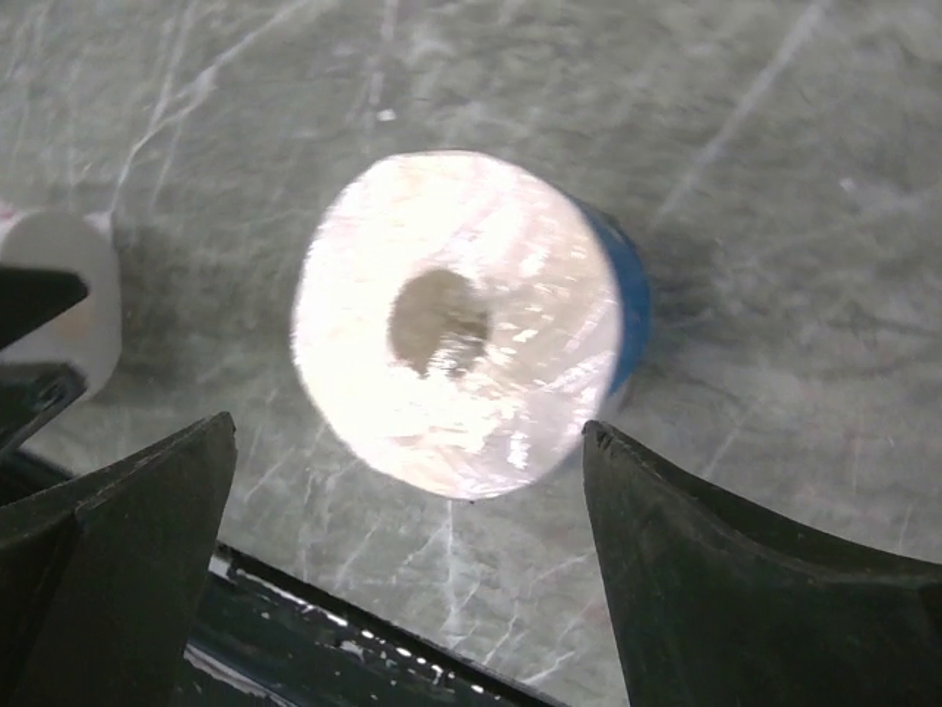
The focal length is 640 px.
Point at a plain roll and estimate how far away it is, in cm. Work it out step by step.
Location: (457, 324)
Endpoints: (405, 480), (510, 164)
Apparent span = √((510 − 405)² + (480 − 164)²) = 333 px
Actual span ≈ 10.4 cm
Distance = focal length × actual span / apparent span = 640 × 10.4 / 333 = 20.0 cm
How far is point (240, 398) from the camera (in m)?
0.37
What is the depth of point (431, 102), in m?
0.31
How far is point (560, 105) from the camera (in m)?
0.28
